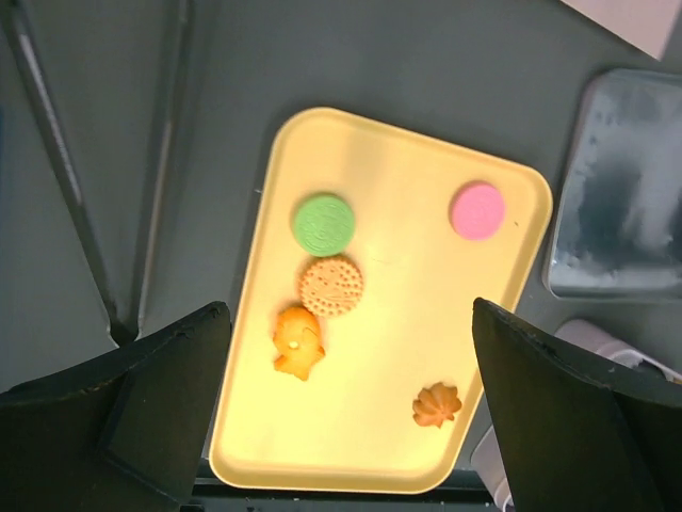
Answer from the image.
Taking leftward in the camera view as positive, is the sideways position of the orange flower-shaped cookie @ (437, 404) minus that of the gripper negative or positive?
Negative.
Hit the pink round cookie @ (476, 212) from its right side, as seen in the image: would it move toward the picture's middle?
Yes.
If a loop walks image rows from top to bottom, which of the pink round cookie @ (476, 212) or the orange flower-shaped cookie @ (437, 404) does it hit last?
The orange flower-shaped cookie.
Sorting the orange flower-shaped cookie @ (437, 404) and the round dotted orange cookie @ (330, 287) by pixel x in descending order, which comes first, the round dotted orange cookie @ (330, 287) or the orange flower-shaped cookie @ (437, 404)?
The orange flower-shaped cookie.
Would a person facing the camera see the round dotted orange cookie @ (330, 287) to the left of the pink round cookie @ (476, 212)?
No.
